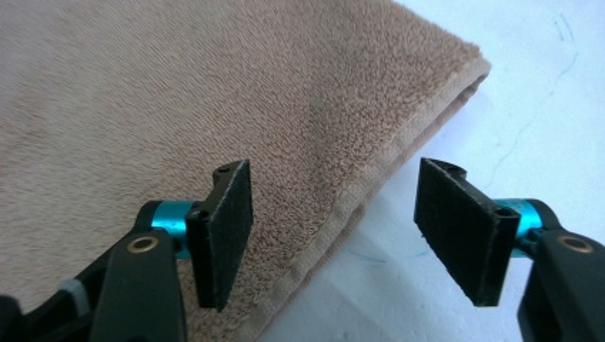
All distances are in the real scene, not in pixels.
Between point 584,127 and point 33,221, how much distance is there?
9.28 inches

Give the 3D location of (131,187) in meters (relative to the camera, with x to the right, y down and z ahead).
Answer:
(-0.060, 0.006, 0.110)

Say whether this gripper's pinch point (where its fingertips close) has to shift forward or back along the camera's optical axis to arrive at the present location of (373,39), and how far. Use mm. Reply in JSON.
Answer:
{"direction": "forward", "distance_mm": 31}

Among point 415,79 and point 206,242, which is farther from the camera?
point 415,79

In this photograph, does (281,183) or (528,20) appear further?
(528,20)

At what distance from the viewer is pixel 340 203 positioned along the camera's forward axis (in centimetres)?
9.5

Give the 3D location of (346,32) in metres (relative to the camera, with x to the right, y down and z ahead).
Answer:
(0.021, -0.068, 0.151)

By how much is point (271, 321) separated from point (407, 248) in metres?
0.06

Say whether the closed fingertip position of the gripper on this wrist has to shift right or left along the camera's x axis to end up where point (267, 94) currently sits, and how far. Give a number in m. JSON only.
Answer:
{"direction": "left", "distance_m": 0.024}

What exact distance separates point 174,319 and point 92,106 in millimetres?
135

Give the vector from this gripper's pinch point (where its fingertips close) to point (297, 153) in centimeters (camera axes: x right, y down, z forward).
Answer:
(-1.0, -1.3, 0.1)

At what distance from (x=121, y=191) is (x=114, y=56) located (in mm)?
88

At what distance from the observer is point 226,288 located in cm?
7.2

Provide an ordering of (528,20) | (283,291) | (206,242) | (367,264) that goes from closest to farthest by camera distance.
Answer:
(206,242)
(283,291)
(367,264)
(528,20)

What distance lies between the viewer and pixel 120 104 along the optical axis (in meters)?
0.14

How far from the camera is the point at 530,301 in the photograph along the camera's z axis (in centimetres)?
6.4

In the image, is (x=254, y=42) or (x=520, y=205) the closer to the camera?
(x=520, y=205)

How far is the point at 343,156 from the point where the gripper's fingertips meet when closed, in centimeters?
1.4

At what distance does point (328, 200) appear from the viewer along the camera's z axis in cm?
9.9

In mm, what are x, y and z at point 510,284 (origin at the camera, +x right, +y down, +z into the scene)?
(74, 41, 110)

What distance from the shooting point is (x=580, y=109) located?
0.463ft

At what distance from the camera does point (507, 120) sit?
0.457 feet

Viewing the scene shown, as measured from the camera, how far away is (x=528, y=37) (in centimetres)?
16.0

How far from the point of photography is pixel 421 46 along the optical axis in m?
0.13

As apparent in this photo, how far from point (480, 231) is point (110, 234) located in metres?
0.11

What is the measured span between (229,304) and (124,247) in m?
0.04

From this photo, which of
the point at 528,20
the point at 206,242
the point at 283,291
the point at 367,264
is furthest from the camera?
the point at 528,20
